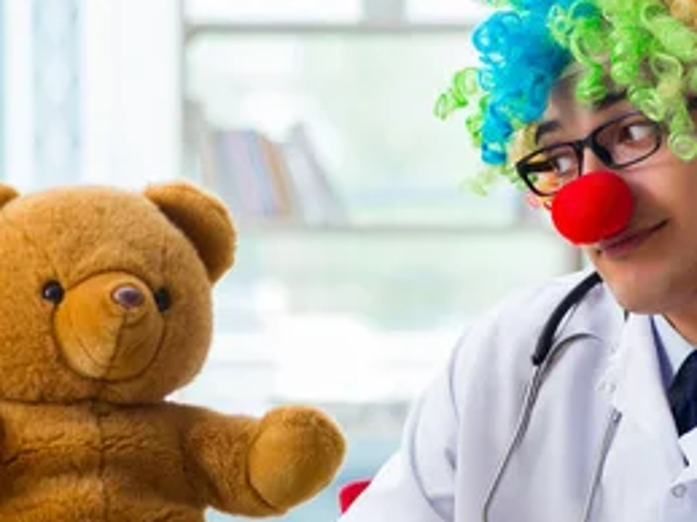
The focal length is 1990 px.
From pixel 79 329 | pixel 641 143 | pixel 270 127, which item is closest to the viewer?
pixel 79 329

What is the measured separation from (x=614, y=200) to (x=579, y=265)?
245 cm

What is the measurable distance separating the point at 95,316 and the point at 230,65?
274cm

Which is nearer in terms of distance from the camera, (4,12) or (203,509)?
(203,509)

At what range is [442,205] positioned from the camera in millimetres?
4170

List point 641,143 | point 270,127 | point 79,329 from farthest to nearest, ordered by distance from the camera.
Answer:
1. point 270,127
2. point 641,143
3. point 79,329

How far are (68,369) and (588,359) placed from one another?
2.37 ft

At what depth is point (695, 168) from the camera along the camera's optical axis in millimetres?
1766

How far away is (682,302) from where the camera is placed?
5.95 feet

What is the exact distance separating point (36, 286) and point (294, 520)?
2974mm

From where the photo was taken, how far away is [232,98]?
4.09 metres

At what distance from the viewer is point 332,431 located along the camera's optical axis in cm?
148

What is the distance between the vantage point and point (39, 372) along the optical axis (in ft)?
4.68

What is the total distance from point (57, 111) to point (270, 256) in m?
0.79

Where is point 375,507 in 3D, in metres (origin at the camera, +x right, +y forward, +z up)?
(0.03, 1.97, -0.25)

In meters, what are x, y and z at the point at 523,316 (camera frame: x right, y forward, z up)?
(0.18, 2.08, -0.06)

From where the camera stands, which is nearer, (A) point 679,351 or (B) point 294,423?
(B) point 294,423

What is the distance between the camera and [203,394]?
13.4 feet

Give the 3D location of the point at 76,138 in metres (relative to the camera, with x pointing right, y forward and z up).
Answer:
(-0.63, 4.60, 0.28)

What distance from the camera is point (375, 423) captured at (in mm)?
4023

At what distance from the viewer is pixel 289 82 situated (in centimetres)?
412

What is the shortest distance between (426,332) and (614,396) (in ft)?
7.39
